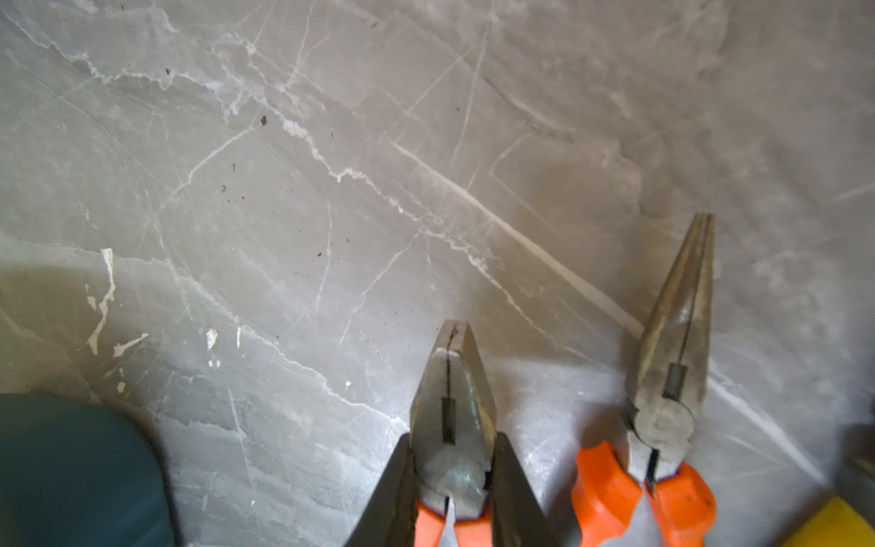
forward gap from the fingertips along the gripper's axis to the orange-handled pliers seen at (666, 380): 1.0 cm
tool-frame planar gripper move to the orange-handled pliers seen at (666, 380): 6.8 cm right, 1.8 cm up
